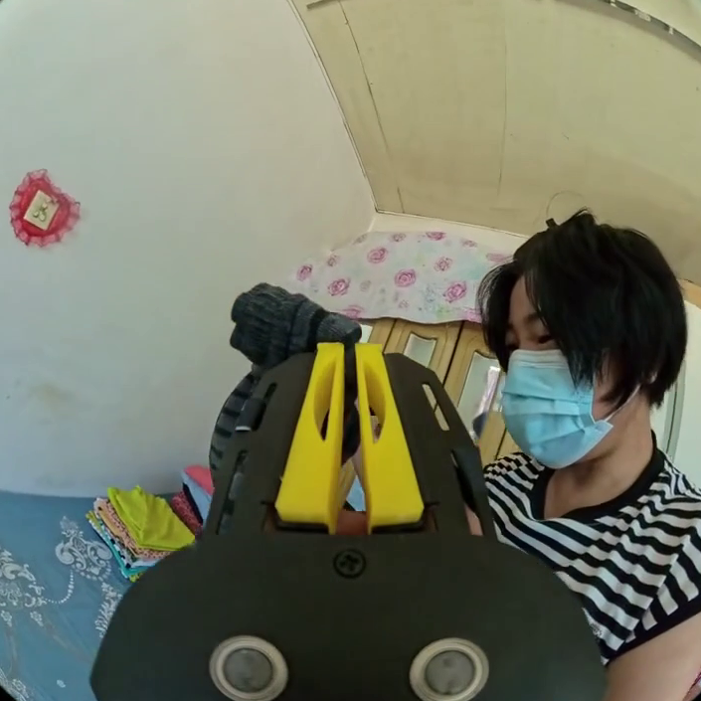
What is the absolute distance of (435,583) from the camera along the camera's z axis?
42 mm

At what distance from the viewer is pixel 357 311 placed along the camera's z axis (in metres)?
1.864

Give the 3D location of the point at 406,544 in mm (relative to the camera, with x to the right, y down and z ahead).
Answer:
(12, 41, 50)

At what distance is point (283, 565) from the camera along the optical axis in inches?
1.79

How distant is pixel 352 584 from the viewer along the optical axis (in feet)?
0.141

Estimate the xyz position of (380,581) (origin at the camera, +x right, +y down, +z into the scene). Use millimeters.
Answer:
(6, 45, 43)

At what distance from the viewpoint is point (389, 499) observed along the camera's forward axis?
64 millimetres

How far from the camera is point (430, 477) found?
0.223ft

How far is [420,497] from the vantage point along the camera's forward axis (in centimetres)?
6.4

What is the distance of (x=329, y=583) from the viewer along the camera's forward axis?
4.3 centimetres

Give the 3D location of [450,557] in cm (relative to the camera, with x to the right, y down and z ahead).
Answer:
(2.1, 4.3, 4.7)

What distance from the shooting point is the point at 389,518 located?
0.061m
